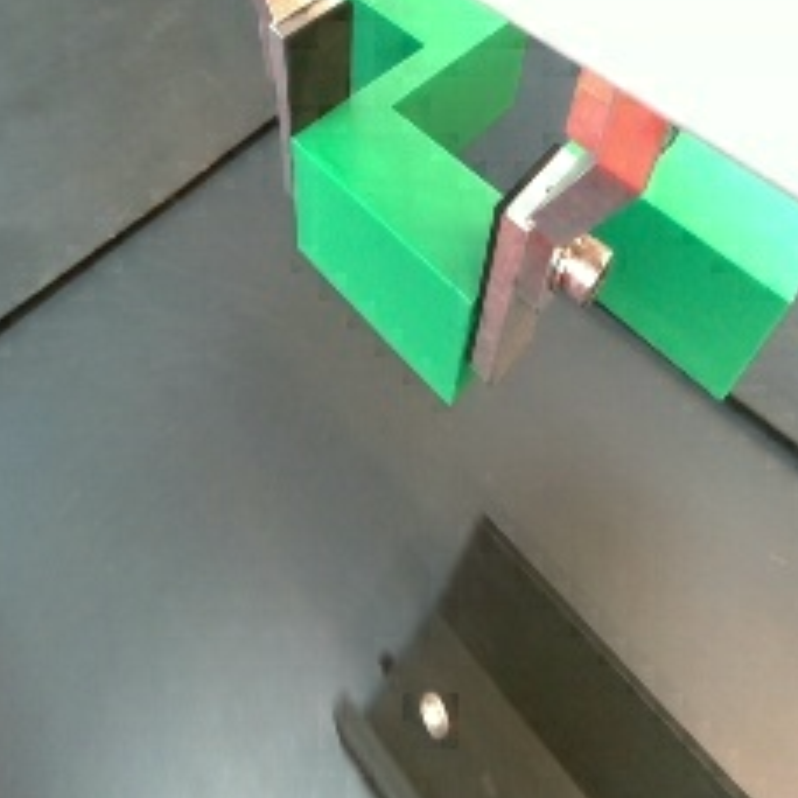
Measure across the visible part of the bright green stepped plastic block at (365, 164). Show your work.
Physical span: about 5.4 cm
Endpoints: (296, 152), (493, 187)
Span in the image = sqrt((493 - 296)^2 + (187 - 152)^2) = 200 px
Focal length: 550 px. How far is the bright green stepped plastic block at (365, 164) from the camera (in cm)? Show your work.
Depth = focal length * physical span / span in the image = 550 * 5.4 / 200 = 14.8 cm
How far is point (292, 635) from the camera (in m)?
0.246
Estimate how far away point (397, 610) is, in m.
0.250
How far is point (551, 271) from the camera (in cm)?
11.3
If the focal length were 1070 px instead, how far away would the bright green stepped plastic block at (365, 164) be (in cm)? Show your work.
Depth = focal length * physical span / span in the image = 1070 * 5.4 / 200 = 28.9 cm
